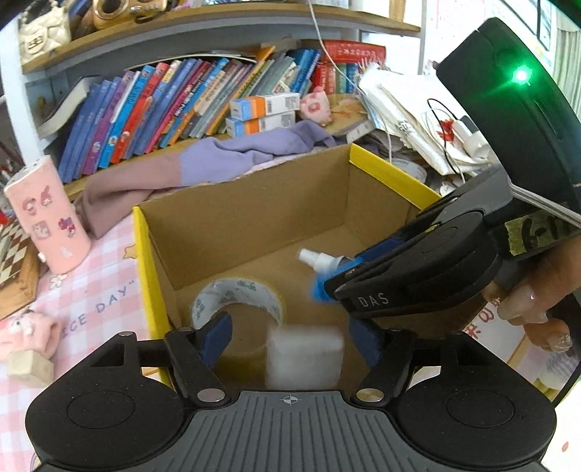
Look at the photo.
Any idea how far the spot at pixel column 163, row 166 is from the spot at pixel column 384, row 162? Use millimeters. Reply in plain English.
Best guess: 343 millimeters.

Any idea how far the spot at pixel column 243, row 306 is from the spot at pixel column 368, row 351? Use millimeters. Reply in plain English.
Best guess: 172 millimeters.

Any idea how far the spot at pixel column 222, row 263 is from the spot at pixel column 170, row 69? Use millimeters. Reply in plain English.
Best guess: 420 millimeters.

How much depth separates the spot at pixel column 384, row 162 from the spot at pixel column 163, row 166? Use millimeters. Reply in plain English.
The spot at pixel column 163, row 166 is 154 millimeters farther back.

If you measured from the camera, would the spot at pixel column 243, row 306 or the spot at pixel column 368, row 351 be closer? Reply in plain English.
The spot at pixel column 368, row 351 is in front.

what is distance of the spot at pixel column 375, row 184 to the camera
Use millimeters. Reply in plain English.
I'd estimate 268 millimeters.

